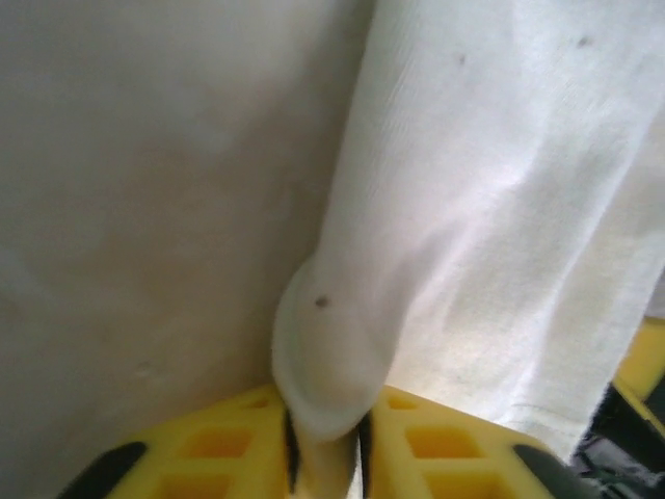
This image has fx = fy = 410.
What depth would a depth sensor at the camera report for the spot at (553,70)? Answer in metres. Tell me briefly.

0.081 m or so.

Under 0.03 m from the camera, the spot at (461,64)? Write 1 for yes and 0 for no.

0

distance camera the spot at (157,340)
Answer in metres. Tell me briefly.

Close to 0.071 m.

